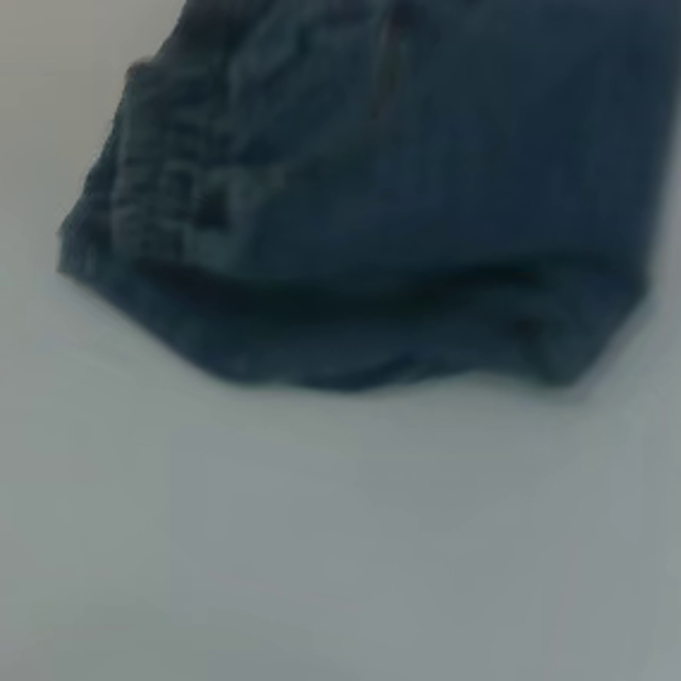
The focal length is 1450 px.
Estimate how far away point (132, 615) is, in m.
0.614
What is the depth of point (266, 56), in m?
0.630
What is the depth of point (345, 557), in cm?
59.5
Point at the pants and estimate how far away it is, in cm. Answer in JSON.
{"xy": [383, 180], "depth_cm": 59.4}
